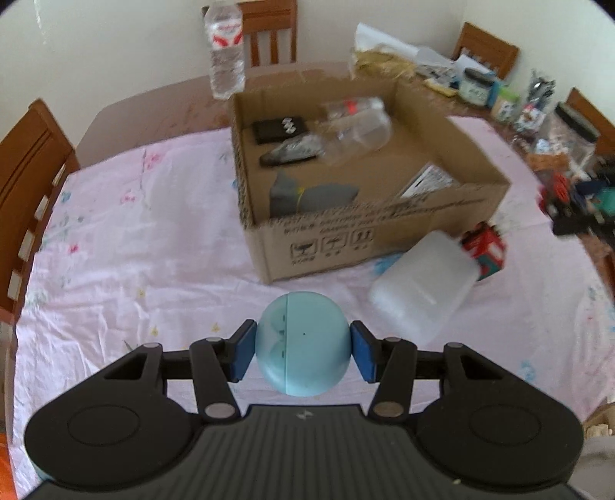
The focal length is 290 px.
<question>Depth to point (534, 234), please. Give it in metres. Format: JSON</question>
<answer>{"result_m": 0.283}</answer>
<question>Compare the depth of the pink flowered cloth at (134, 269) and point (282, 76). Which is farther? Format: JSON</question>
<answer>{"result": "point (282, 76)"}</answer>
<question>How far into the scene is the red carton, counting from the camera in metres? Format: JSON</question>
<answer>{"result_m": 0.204}</answer>
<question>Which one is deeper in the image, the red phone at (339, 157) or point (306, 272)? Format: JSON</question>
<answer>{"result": null}</answer>
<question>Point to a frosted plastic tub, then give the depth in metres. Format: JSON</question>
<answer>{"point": [418, 284], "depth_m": 0.200}</answer>
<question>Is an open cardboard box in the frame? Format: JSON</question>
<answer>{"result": true}</answer>
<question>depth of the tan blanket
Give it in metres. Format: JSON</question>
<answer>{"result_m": null}</answer>
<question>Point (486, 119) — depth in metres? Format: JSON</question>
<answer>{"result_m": 0.454}</answer>
